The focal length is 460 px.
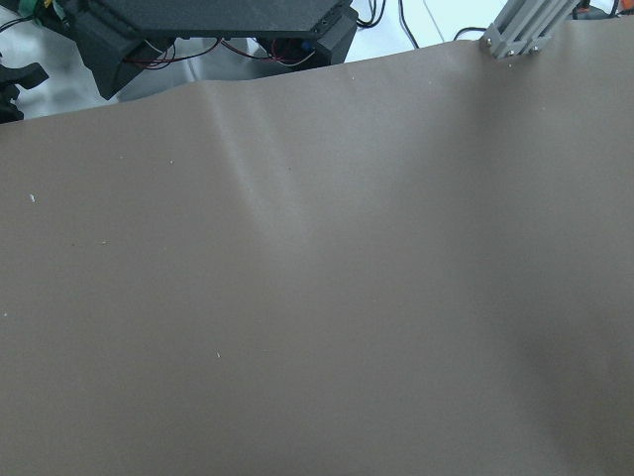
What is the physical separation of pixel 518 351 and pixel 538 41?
0.34 m

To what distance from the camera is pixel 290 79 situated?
17.78 inches

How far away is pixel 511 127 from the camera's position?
477mm

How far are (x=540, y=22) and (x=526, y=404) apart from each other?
0.38 metres

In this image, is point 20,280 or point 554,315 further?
point 554,315

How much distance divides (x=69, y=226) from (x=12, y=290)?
62mm

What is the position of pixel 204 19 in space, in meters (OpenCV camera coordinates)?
(-0.106, -0.207, 0.431)

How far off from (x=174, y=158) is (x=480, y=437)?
1.139ft

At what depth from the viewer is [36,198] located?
1.224 ft

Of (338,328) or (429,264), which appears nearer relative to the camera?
(338,328)

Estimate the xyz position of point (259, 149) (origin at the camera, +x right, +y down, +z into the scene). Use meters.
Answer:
(-0.053, -0.084, 0.421)

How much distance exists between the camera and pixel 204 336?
0.36m

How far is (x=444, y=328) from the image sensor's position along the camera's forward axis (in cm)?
39.5

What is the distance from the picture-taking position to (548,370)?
399 millimetres

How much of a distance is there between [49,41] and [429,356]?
0.55 meters

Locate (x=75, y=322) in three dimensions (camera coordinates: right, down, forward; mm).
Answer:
(-183, 62, 348)

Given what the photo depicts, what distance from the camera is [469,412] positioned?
0.38 meters

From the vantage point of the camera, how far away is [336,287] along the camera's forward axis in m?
0.39

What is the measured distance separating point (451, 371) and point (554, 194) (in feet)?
0.69

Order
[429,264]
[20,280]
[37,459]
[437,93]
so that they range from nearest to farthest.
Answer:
1. [37,459]
2. [20,280]
3. [429,264]
4. [437,93]

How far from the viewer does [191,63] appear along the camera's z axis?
0.55 m

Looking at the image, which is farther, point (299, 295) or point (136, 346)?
point (299, 295)

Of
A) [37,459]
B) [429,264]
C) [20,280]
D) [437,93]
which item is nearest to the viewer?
[37,459]
